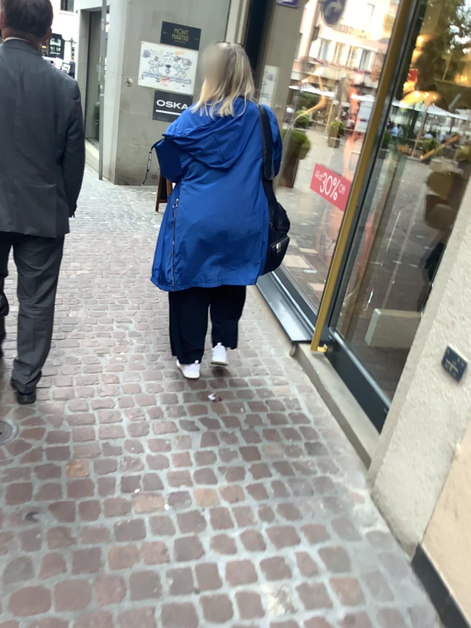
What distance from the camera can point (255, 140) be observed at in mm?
2242

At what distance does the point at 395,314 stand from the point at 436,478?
63.1 inches

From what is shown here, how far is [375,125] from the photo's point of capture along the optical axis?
258 cm

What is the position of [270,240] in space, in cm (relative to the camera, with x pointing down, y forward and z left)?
(-31, 244, -17)

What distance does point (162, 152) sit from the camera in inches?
92.0

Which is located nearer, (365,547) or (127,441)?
(365,547)

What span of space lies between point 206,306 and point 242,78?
107 cm

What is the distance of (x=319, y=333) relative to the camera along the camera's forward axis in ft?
9.86

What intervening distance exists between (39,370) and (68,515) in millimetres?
950

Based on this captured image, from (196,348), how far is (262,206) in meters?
0.86

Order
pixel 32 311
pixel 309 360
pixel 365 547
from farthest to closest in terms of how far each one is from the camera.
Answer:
pixel 309 360 > pixel 32 311 > pixel 365 547

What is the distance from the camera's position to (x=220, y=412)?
8.13 feet

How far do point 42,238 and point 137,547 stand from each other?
4.16 feet

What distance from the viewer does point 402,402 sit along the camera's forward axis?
187cm

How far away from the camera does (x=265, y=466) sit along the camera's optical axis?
83.8 inches

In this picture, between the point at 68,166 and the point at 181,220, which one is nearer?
the point at 68,166

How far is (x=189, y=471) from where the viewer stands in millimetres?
2057

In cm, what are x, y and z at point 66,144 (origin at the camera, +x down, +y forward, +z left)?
(-64, 206, 67)

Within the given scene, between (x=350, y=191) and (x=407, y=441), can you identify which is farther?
(x=350, y=191)

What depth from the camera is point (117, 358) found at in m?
2.86

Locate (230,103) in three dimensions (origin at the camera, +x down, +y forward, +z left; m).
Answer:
(-0.86, 2.19, 0.02)

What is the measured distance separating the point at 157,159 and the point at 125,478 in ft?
4.50

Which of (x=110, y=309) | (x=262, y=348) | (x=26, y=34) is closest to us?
(x=26, y=34)
